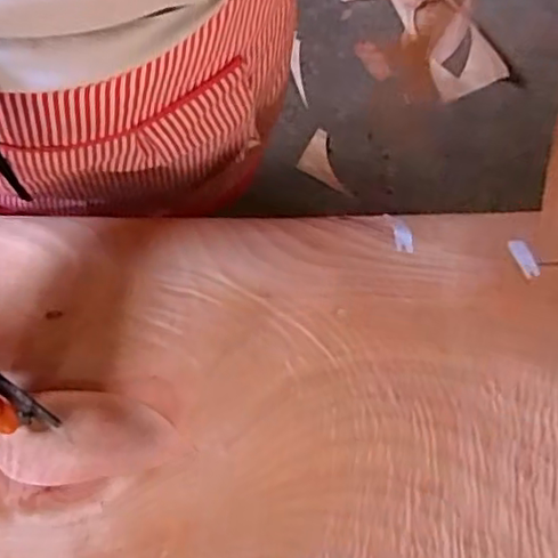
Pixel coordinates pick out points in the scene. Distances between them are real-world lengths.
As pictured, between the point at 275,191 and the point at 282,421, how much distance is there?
0.901m

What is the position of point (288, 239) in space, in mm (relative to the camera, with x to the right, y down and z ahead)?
(5, -32, 572)

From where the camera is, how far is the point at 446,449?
0.531 m

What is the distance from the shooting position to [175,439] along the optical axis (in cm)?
49.3

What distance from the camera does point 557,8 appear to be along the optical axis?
57.99 inches

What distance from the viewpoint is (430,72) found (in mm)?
1433

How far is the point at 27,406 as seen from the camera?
1.421 feet

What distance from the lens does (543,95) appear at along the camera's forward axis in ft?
4.583

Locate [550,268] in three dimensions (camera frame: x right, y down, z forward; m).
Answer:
(0.212, -0.007, 0.592)

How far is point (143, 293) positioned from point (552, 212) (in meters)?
0.342

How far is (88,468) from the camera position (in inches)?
18.88

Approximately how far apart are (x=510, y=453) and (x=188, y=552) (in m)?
0.249

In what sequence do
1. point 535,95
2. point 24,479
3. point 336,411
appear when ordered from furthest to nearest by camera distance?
1. point 535,95
2. point 336,411
3. point 24,479

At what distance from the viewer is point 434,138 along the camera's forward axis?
139.9cm

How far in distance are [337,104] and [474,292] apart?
89.6cm

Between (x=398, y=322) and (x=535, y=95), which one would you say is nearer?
(x=398, y=322)

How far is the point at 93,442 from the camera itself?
483 mm

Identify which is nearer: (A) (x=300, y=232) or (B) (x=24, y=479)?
(B) (x=24, y=479)

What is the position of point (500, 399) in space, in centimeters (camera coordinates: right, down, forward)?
(16.2, 9.2, 54.7)

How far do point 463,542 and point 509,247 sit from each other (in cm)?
23.3

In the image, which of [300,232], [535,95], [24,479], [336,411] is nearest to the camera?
[24,479]

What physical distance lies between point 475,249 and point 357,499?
0.220 m
